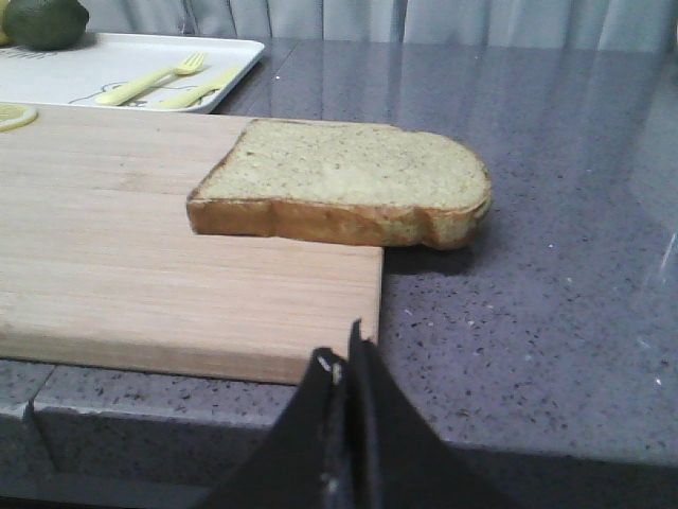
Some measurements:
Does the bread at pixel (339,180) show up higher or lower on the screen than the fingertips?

higher

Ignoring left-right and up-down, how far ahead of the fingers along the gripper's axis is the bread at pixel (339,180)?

around 6.3 inches

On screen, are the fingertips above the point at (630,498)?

yes

